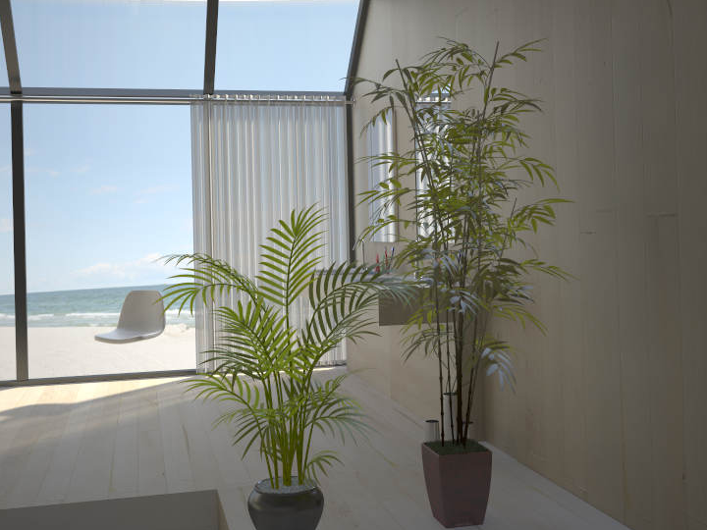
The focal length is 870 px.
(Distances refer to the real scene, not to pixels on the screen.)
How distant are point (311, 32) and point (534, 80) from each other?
44.5 feet

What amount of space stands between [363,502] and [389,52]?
328 centimetres

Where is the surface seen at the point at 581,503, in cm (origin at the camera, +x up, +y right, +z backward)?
(-91, 87, -336)

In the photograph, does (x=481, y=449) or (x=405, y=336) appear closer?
(x=481, y=449)

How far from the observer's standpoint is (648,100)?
2.85 m

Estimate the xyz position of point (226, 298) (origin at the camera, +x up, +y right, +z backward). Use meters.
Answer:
(-0.25, -0.96, -6.56)

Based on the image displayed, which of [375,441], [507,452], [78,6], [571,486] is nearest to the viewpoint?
[571,486]

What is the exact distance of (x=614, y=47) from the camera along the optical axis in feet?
9.98

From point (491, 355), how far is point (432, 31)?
2526 mm

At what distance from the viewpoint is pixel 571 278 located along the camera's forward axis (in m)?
3.43

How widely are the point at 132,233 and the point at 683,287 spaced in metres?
14.7

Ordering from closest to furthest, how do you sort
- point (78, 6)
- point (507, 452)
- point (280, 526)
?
1. point (280, 526)
2. point (507, 452)
3. point (78, 6)

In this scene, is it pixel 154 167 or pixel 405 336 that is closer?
pixel 405 336

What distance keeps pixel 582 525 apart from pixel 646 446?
0.39 m

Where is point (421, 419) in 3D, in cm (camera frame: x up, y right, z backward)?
(-86, 38, -489)

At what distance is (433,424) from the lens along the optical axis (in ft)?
13.8

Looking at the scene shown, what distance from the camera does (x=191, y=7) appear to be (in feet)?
53.9

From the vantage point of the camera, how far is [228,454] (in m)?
4.22

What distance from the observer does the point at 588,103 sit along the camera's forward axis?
10.6 ft

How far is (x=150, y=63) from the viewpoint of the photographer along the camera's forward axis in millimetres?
16353

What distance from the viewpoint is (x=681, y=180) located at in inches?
106

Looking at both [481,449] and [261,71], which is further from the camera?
[261,71]

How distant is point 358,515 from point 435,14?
2.84 meters
